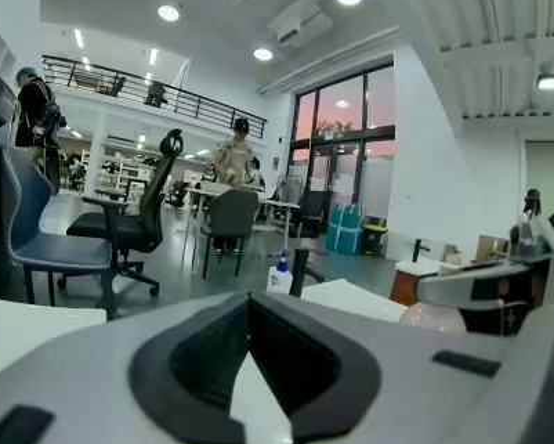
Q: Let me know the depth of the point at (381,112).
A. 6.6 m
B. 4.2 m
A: B. 4.2 m
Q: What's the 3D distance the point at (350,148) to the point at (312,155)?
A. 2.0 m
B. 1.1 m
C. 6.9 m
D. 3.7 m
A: B. 1.1 m
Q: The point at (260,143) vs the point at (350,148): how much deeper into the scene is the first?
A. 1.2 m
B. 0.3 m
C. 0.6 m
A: A. 1.2 m
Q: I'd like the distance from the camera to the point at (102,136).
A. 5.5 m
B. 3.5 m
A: B. 3.5 m
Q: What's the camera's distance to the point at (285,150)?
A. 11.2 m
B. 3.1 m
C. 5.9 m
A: C. 5.9 m
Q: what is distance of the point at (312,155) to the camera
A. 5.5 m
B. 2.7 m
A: A. 5.5 m
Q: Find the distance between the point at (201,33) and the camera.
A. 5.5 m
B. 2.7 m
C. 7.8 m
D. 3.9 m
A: D. 3.9 m
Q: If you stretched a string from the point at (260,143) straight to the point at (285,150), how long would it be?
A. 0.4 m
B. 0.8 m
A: B. 0.8 m
